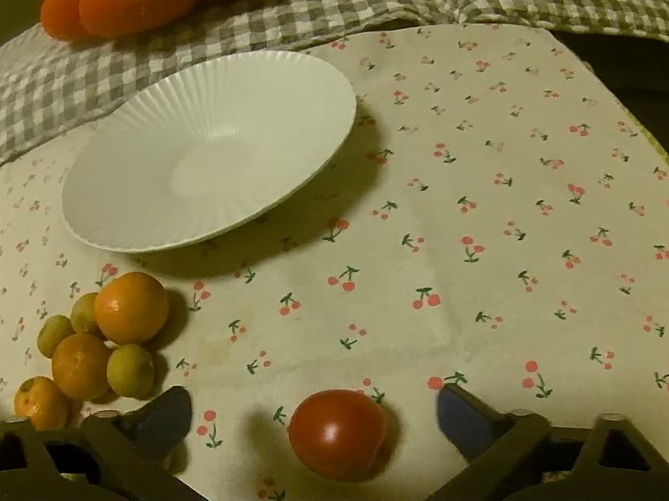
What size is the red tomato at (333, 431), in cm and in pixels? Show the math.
Physical size ~ 3.7 cm
Endpoints: (291, 417), (380, 448)
Apparent size = sqrt((380 - 291)**2 + (448 - 417)**2) = 94 px
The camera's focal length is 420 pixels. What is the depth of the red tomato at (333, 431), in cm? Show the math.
Depth = focal length * physical size / apparent size = 420 * 3.7 / 94 = 16.5 cm
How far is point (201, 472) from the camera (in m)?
0.175
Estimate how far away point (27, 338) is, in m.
0.238
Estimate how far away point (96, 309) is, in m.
0.203
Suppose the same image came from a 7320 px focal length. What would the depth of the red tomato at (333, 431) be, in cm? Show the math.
Depth = focal length * physical size / apparent size = 7320 * 3.7 / 94 = 288.1 cm
